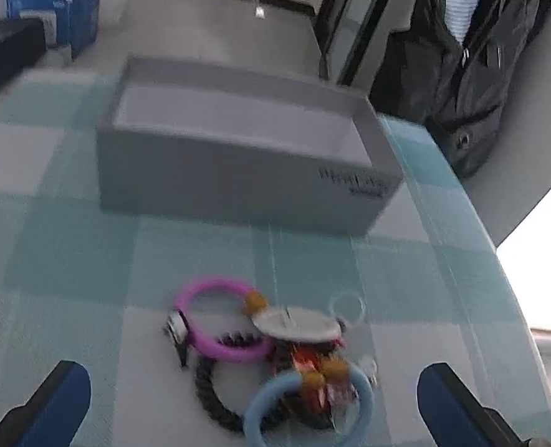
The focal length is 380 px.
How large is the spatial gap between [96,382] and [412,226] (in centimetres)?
24.9

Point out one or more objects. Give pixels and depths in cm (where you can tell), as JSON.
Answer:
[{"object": "pink ring bracelet", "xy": [219, 319]}, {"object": "dark backpack", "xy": [483, 40], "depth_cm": 42.3}, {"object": "light blue ring bracelet", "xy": [306, 424]}, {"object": "open grey box", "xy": [247, 159], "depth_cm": 20.4}, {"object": "table", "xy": [16, 233], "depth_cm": 18.9}]

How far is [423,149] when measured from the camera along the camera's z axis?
15.18 inches

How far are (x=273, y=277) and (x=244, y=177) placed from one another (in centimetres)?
6.0

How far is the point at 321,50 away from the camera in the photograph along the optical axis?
1755 millimetres

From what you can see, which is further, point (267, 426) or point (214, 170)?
point (214, 170)

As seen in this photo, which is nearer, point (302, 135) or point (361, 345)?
point (361, 345)

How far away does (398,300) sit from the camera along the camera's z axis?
239 millimetres

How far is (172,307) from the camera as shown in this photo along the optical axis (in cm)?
19.2

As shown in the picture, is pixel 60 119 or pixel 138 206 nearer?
pixel 138 206

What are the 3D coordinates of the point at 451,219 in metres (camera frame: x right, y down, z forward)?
(0.156, -0.006, 0.315)

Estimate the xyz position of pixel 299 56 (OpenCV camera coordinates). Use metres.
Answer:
(0.115, -0.759, 1.625)

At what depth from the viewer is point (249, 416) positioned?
0.142 meters

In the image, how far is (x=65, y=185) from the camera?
0.733 feet

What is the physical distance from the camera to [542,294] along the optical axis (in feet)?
1.952

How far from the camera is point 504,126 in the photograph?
50.8 centimetres

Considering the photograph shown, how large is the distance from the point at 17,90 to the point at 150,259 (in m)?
0.228

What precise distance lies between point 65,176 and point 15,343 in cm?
12.0
